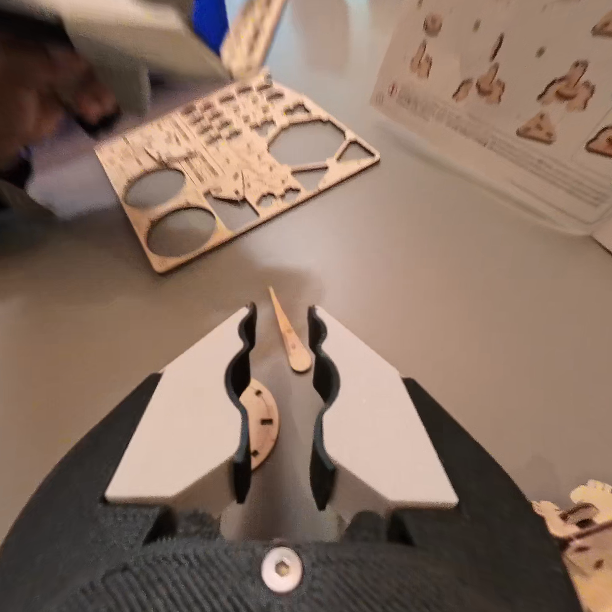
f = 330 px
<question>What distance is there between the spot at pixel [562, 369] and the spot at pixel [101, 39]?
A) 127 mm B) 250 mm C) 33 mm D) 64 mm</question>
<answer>B</answer>
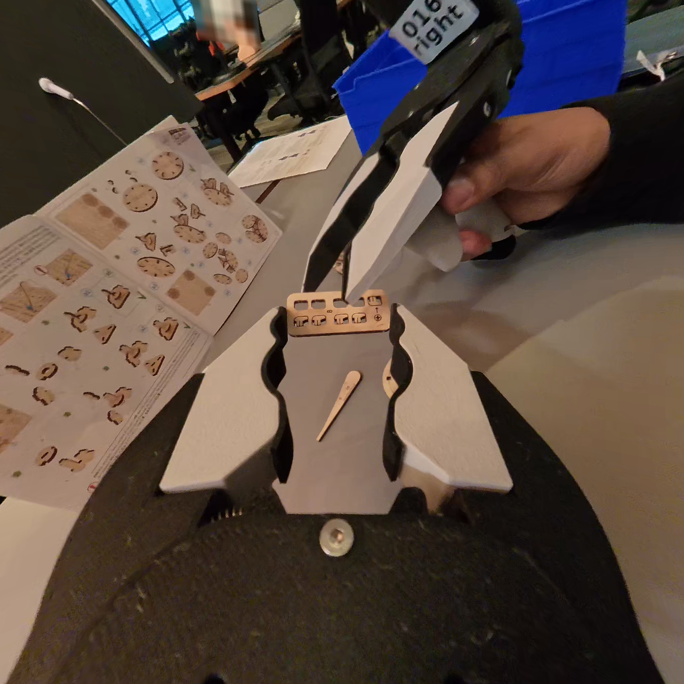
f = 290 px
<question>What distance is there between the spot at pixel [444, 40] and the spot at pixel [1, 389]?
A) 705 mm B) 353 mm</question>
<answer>B</answer>
